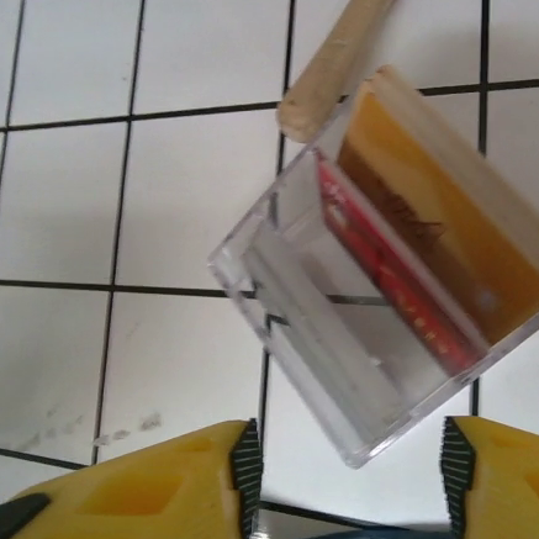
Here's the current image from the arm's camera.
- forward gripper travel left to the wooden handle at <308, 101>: 0.142 m
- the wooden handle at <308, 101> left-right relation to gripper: left
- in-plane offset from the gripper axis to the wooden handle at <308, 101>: 0.015 m to the left; 0.043 m up
